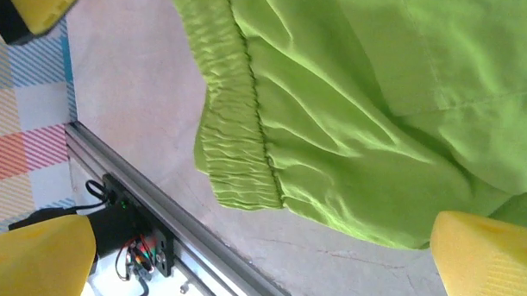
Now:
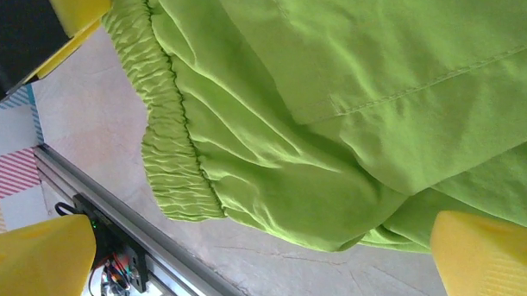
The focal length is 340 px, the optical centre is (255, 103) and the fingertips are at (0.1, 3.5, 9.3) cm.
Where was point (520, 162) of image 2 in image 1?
out of view
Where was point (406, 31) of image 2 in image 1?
out of view
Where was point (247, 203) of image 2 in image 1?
[317, 193]
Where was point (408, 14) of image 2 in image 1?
out of view
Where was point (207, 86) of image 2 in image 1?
[290, 71]
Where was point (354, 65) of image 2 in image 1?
[477, 56]
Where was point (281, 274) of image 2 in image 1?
[326, 272]
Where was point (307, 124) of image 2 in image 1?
[404, 116]
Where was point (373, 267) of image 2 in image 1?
[435, 275]
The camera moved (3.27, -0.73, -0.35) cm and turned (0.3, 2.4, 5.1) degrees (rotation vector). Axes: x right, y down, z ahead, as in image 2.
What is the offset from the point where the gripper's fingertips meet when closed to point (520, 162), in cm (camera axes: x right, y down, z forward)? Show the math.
In image 1: out of view, so can't triangulate
Depth by eye ~ 10.9 cm
Right of the camera = (x - centre x) * depth / focal length = (520 - 255) * 10.9 / 340 = 8.5 cm
Down from the camera = (y - centre y) * depth / focal length = (162 - 103) * 10.9 / 340 = 1.9 cm
Offset = (right, down, depth) - fingertips = (8.5, 1.9, 10.9) - (0.1, 3.5, 9.3) = (8.4, -1.6, 1.6) cm
Between the fingers? no
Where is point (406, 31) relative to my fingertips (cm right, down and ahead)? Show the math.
In image 1: out of view, so can't triangulate
Depth by eye ~ 10.4 cm
Right of the camera = (x - centre x) * depth / focal length = (406 - 255) * 10.4 / 340 = 4.6 cm
Down from the camera = (y - centre y) * depth / focal length = (31 - 103) * 10.4 / 340 = -2.2 cm
Offset = (right, down, depth) - fingertips = (4.6, -2.2, 10.4) - (0.1, 3.5, 9.3) = (4.5, -5.7, 1.1) cm
Between the fingers? no
